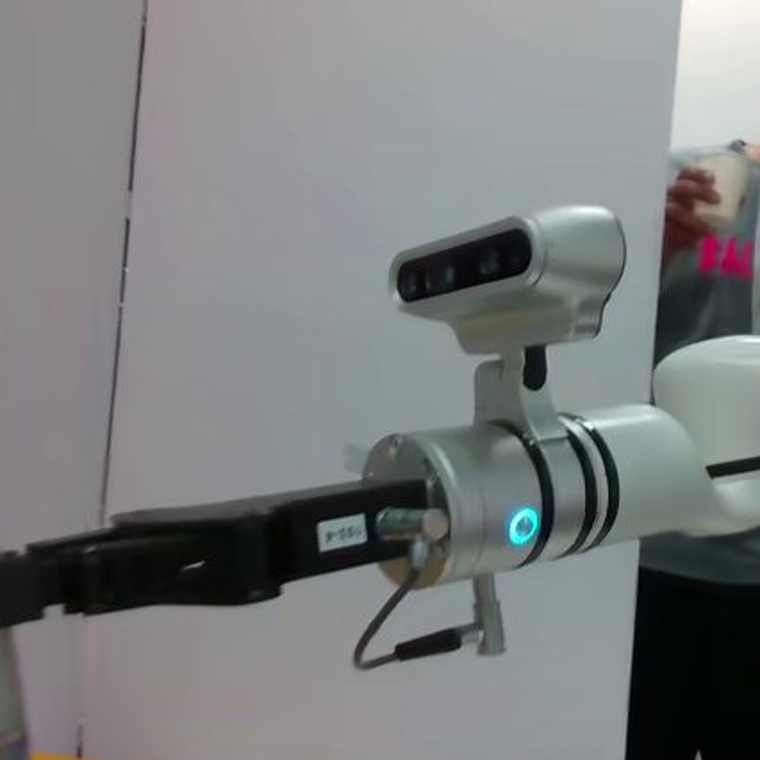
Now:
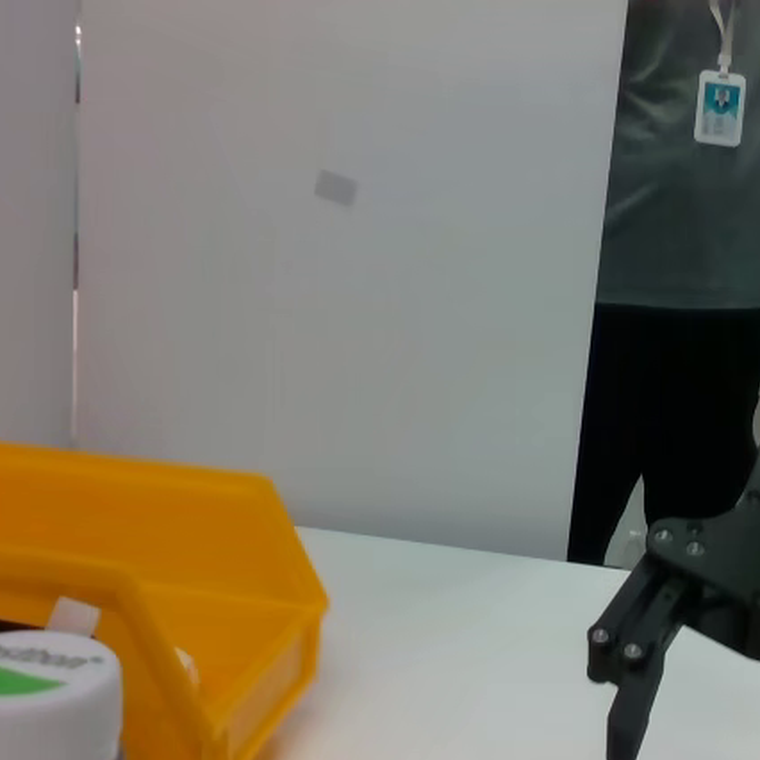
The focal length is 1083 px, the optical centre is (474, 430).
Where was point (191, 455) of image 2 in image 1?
[202, 744]
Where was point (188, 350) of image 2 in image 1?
[206, 628]
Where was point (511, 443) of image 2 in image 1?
[549, 733]
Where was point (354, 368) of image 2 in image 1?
[380, 648]
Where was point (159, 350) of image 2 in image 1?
[177, 628]
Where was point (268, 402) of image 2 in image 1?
[287, 685]
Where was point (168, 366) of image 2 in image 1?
[185, 646]
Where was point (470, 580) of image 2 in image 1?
out of view
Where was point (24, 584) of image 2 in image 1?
out of view
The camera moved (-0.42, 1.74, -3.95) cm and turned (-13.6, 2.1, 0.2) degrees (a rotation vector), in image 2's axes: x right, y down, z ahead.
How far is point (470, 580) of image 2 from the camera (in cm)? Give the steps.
Match in image 1: out of view, so can't triangulate
Depth ≈ 74.3 cm
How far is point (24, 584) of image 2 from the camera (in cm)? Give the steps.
Match in image 1: out of view, so can't triangulate
Depth ≈ 40.3 cm
